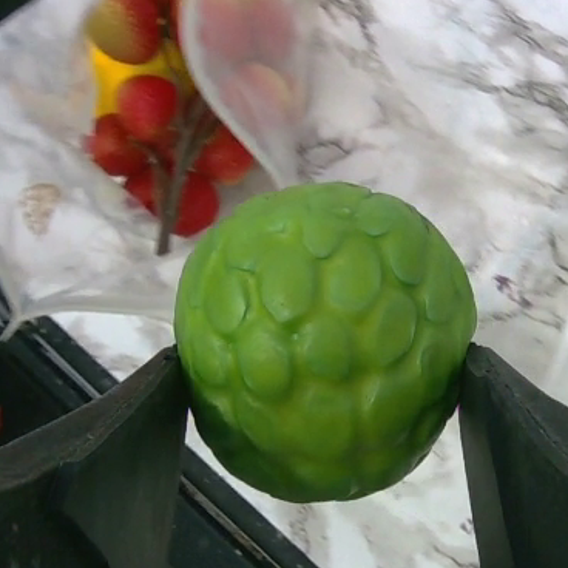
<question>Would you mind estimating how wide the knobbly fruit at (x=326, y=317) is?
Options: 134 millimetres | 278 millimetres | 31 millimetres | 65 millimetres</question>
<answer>65 millimetres</answer>
